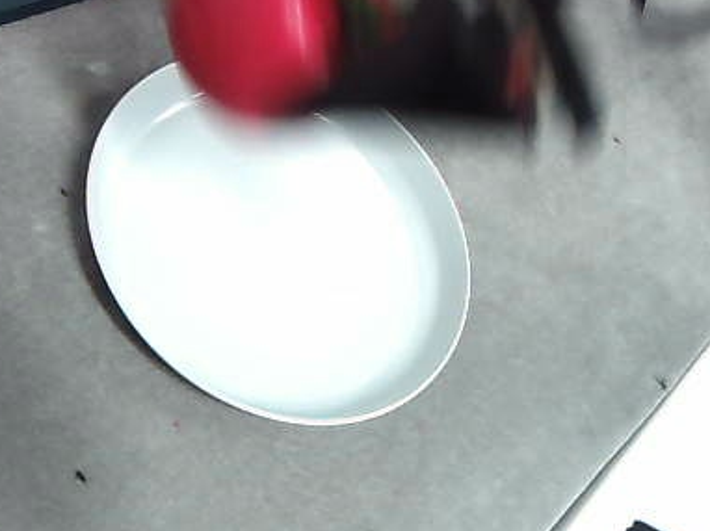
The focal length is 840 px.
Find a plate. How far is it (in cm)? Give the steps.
Location: (262, 327)
Endpoints: (86, 207), (467, 303)
Size in pixels = √((467 − 86)² + (303 − 207)²) = 393 px
Physical size ≈ 18.4 cm
Distance from the camera = focal length × physical size / size in pixels = 840 × 18.4 / 393 = 39.3 cm
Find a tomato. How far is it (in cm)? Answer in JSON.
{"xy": [257, 2], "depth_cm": 21.1}
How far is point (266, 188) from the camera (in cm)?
40.3
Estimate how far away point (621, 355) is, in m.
0.470
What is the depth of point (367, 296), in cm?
40.6
